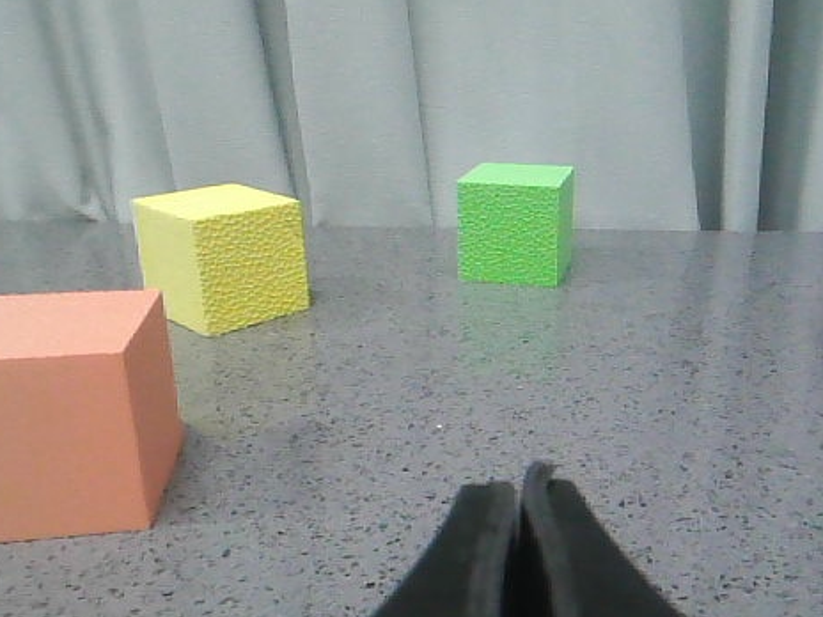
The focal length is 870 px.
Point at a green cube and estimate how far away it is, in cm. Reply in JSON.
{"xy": [517, 206], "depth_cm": 49.8}
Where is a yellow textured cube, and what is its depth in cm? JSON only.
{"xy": [220, 247], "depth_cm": 42.6}
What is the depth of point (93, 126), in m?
0.640
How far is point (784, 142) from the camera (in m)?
0.645
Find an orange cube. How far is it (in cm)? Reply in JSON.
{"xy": [62, 412], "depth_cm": 26.1}
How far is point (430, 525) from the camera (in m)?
0.282
